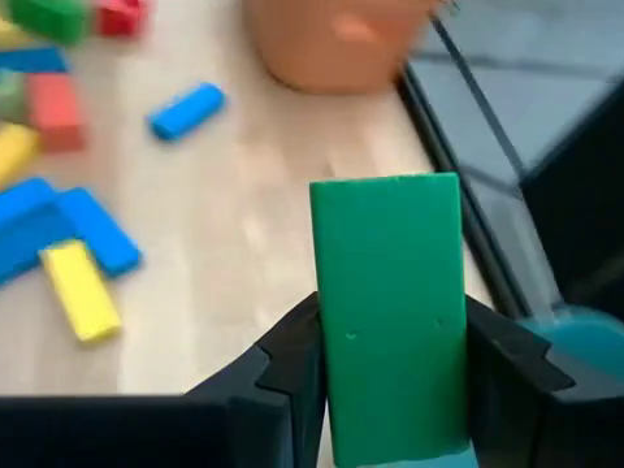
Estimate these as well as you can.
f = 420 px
**How far apart are the jaw tips and the yellow block at pixel (x=78, y=284) in mm?**
254 millimeters

**Is the green block at pixel (x=388, y=220) left or right of the gripper, and by how much in mm?**
left 3 millimeters

**How far left or right should I steer the arm to line up with the red block at pixel (x=52, y=98) in mm?**
left 245 millimeters

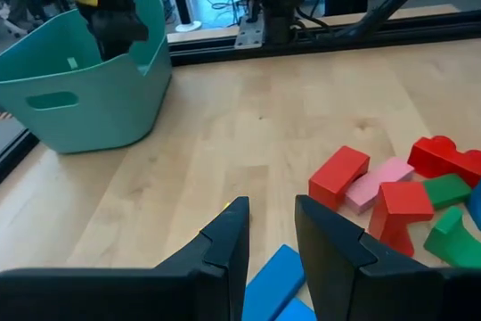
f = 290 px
**How far apart are the jaw tips and the teal bin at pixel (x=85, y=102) in mm?**
302 millimeters

**Is the pink block left or right of the gripper, and by how much in mm?**
right 136 millimeters

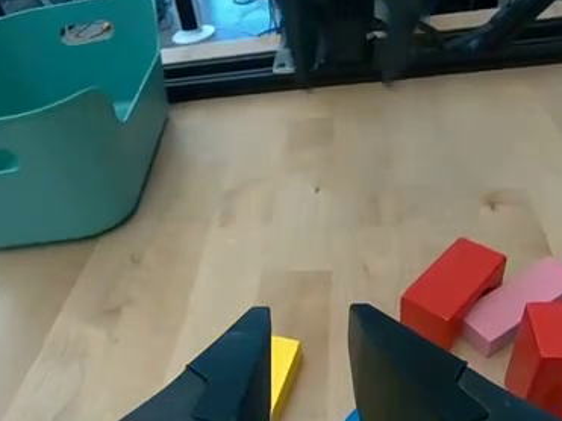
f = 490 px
**How far apart are the jaw tips and the yellow block at pixel (x=285, y=349) in mm?**
167 millimeters

**Is the teal bin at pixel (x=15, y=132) left or right of the gripper, and by how much in mm?**
left 172 millimeters

